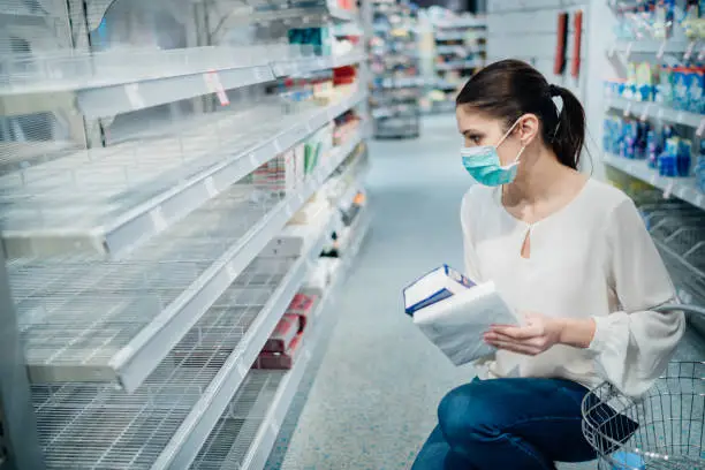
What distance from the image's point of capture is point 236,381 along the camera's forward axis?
83.8 inches

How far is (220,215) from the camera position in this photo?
2.98 meters

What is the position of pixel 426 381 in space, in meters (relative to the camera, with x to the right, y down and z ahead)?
(0.35, 0.70, 3.15)

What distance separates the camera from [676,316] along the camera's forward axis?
5.60 feet

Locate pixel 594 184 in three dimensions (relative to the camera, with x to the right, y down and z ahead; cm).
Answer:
(66, -14, 182)

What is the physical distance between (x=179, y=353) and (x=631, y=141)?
350cm

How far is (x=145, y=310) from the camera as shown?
1930 millimetres

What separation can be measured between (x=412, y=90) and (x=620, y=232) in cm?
1142

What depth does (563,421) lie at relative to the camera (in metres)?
1.74

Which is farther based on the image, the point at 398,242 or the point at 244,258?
the point at 398,242

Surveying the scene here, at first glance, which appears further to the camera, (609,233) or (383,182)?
(383,182)

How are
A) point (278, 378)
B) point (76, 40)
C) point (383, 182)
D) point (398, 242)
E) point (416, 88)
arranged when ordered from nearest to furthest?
point (76, 40)
point (278, 378)
point (398, 242)
point (383, 182)
point (416, 88)

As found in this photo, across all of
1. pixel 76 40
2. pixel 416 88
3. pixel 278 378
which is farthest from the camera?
pixel 416 88

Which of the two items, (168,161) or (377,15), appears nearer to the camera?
(168,161)

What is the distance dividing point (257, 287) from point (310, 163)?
3.12ft

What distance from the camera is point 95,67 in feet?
5.21

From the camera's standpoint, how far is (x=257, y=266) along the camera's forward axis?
3.26 m

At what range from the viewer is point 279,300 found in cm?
272

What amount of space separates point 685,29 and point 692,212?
57.4 inches

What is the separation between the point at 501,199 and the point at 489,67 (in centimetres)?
40

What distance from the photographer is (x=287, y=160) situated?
3.14m

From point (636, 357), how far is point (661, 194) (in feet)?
11.2

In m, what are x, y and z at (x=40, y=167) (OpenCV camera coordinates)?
(-0.97, -0.21, 2.06)
